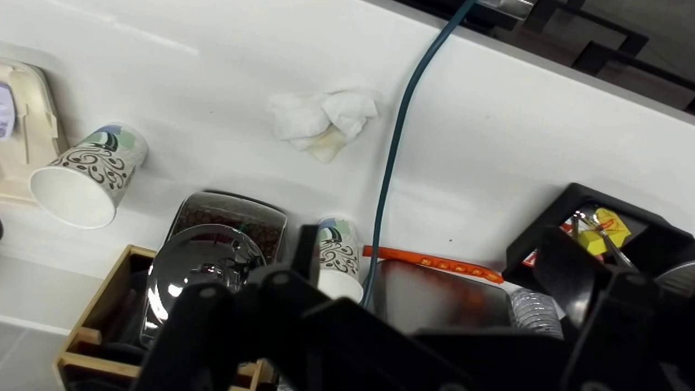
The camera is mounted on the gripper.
nearest to cam (the tissue @ 303,119|the spot at pixel 504,259) = the tissue @ 303,119
depth reading for the spot at pixel 491,235 = 23.0 inches
d_depth(the spot at pixel 486,251, the spot at pixel 254,241) = 4.8 inches
